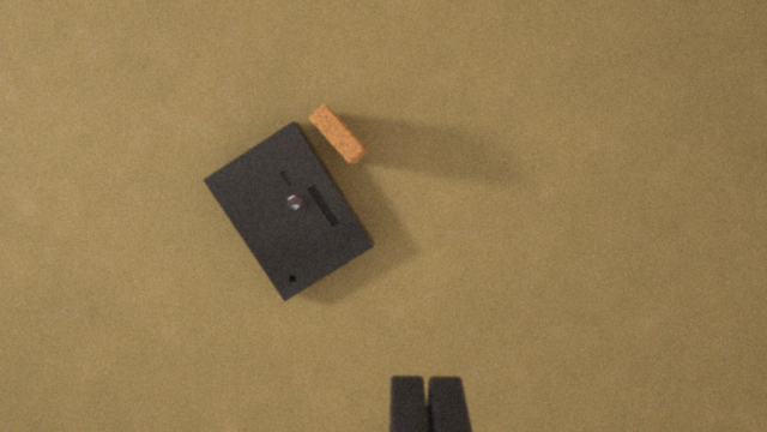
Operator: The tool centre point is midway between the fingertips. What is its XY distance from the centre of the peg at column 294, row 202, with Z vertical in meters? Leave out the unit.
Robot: 0.087
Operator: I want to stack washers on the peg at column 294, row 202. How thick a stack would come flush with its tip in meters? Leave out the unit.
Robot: 0.010
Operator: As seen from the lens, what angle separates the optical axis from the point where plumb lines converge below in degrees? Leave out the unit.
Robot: 7
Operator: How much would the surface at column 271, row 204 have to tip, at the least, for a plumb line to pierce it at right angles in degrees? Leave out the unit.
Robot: 0
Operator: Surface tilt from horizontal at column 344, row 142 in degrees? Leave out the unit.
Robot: 0
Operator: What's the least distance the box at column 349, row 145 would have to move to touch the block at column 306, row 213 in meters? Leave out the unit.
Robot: 0.016
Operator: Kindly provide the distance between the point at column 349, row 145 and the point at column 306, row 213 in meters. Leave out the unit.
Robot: 0.081
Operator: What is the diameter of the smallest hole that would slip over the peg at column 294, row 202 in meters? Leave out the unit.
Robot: 0.011
